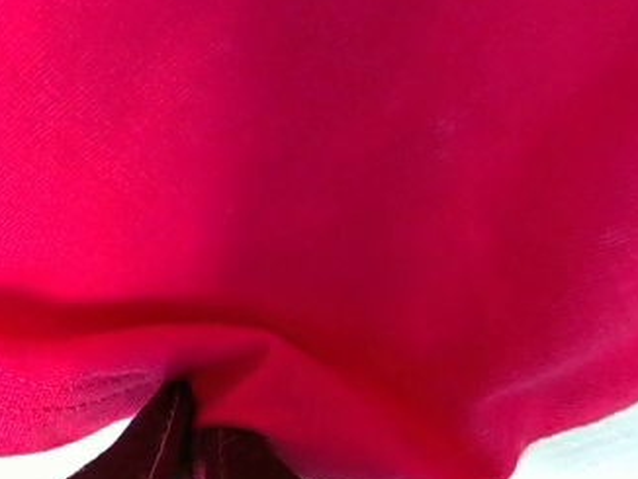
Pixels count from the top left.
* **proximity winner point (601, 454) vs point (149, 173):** point (149, 173)
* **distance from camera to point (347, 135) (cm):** 11
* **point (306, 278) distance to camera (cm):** 12
